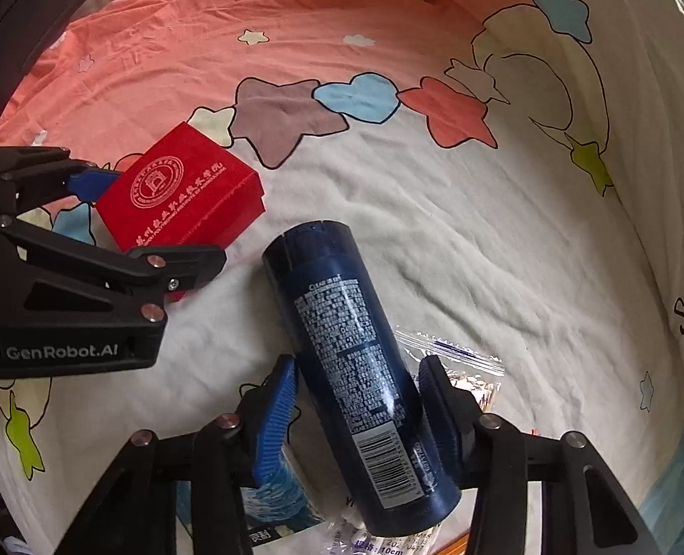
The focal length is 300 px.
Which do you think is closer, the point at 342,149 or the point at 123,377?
the point at 123,377

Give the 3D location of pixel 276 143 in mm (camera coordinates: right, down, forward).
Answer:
(-41, -83, 172)

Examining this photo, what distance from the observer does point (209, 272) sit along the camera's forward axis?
5.01 inches

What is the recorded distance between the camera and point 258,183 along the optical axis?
130 millimetres

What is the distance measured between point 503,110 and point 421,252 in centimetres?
16.9

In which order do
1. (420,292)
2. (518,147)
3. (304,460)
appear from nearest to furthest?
(304,460) < (420,292) < (518,147)

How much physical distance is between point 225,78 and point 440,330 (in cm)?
24.0

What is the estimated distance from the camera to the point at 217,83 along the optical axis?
189 mm

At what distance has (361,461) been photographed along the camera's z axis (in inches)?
3.66

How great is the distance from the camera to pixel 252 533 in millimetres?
89

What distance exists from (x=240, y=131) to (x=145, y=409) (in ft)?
0.568

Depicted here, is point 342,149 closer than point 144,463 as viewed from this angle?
No

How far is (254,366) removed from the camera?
0.132 meters

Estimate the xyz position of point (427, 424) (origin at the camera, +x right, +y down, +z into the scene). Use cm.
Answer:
(3.1, 5.4, 10.0)

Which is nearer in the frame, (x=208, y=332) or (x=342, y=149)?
(x=208, y=332)

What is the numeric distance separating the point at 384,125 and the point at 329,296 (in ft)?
0.437

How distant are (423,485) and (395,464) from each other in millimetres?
13

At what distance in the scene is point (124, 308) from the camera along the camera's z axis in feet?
0.216

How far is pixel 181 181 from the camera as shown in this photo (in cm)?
12.2

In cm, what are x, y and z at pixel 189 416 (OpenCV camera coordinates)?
(-7.4, 6.6, 12.1)

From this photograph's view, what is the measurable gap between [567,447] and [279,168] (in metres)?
0.184

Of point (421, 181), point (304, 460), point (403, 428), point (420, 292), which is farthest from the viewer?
point (421, 181)

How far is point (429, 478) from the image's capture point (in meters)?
0.086
